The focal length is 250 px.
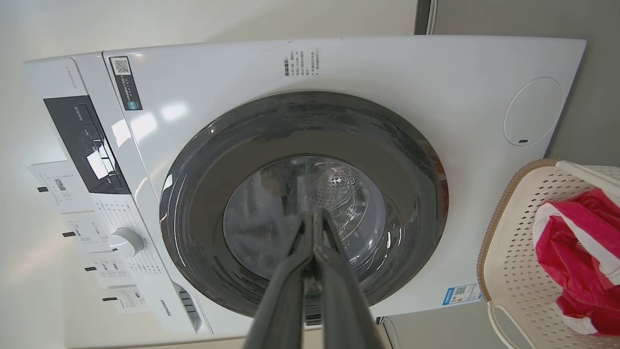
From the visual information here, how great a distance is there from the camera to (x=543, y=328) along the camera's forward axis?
0.374 meters

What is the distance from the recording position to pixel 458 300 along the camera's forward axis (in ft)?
1.981

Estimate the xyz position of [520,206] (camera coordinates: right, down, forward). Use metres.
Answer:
(0.353, 0.055, 0.393)

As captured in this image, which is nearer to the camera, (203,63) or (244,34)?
(203,63)

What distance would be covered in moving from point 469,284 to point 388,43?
0.586m

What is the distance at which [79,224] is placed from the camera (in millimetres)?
417

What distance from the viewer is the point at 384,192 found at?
1.340ft

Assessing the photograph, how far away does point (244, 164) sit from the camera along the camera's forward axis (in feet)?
1.173

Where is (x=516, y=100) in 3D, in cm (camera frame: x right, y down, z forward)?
(32.5, -11.7, 36.7)

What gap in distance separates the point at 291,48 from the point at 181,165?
0.723 feet

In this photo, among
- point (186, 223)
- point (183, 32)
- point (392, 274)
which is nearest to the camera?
point (186, 223)

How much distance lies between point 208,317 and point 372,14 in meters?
0.851

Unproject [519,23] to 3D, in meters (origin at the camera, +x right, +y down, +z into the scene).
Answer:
(0.410, -0.295, 0.448)

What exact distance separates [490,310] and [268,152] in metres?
0.479

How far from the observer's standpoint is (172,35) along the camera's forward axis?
23.81 inches

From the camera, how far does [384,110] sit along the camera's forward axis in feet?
1.073

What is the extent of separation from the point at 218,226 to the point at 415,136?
1.139 feet

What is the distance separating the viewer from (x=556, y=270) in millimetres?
361

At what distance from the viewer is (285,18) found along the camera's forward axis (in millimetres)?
609

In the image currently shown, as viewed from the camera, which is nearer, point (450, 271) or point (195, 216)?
point (195, 216)

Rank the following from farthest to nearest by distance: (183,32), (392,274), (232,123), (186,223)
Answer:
1. (183,32)
2. (392,274)
3. (186,223)
4. (232,123)

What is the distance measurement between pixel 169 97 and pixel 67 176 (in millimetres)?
274

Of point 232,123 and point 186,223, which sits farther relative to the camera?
point 186,223
